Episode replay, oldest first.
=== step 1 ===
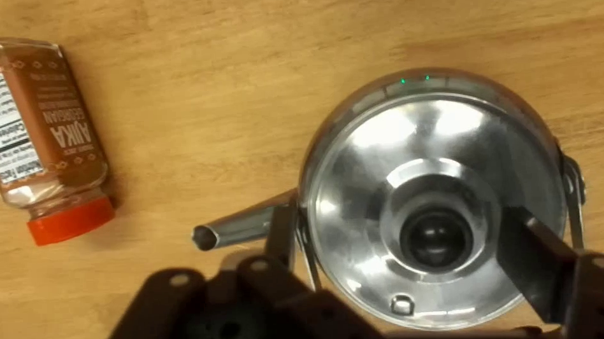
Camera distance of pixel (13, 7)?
27.8cm.

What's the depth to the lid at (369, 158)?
16.6cm.

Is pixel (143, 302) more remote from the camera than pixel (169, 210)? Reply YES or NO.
NO.

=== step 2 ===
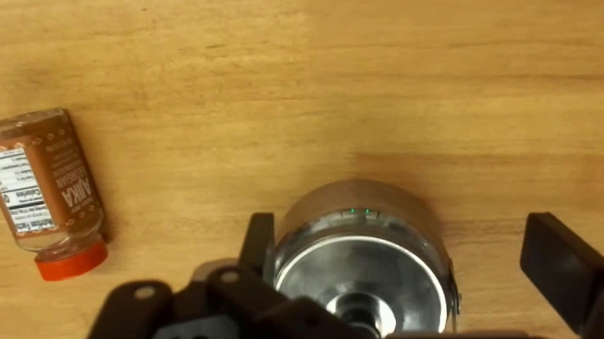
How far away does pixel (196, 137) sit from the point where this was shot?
31.5cm.

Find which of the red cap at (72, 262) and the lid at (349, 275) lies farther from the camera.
The red cap.

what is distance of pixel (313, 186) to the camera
31.7cm.

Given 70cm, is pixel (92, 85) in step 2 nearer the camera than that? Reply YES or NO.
YES.

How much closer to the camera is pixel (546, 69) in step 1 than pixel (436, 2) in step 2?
4.3cm.

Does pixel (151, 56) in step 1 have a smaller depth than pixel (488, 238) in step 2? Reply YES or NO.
YES.

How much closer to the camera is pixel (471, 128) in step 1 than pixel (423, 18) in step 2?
11.5cm.

